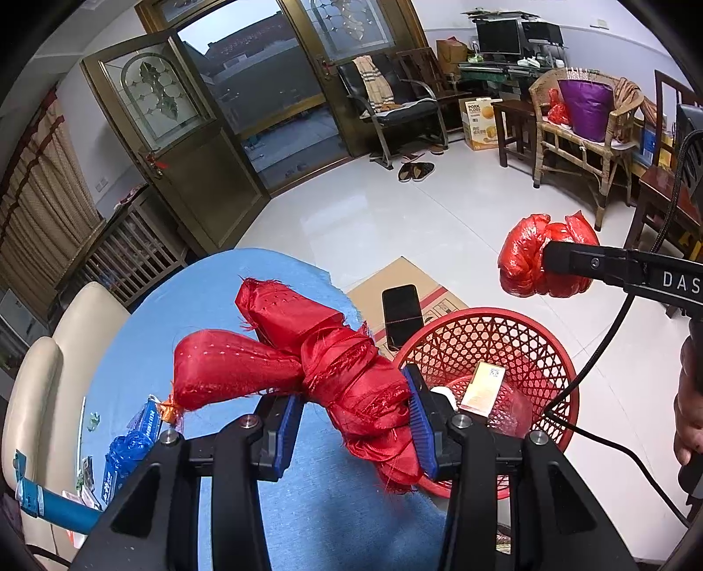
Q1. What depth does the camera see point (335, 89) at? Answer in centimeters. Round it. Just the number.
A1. 192

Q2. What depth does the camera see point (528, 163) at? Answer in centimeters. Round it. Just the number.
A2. 149

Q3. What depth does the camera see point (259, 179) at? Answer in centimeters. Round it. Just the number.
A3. 240

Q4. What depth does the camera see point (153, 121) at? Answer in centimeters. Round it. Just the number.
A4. 123

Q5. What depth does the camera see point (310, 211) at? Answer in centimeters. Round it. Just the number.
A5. 202

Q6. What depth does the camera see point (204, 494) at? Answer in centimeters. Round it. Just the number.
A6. 23

